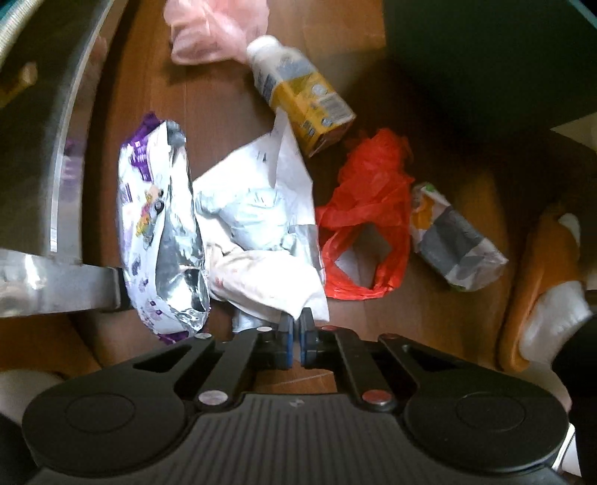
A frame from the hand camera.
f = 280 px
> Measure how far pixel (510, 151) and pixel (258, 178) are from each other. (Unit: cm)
37.8 cm
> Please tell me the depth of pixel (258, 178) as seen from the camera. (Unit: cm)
22.8 cm
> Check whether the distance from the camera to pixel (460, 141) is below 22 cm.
Nope
